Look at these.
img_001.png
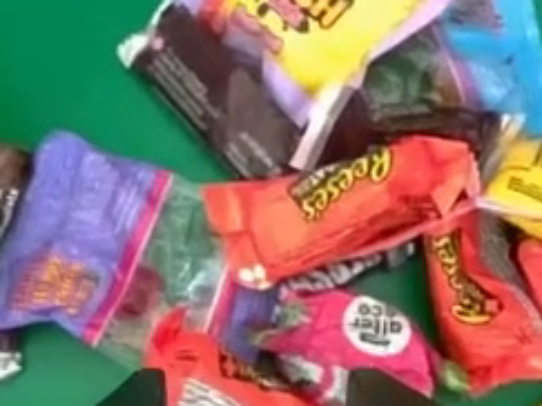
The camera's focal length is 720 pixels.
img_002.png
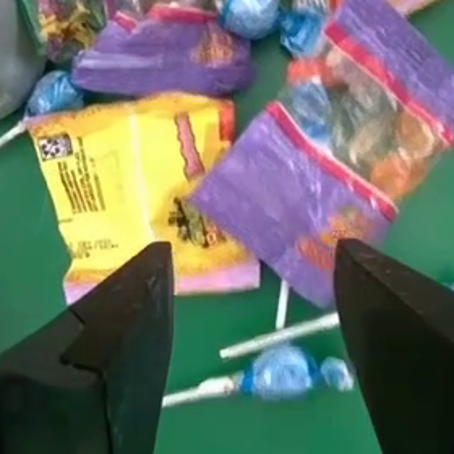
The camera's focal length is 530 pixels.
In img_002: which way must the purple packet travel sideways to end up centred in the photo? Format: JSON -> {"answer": "left"}
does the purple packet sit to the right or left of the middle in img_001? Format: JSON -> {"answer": "left"}
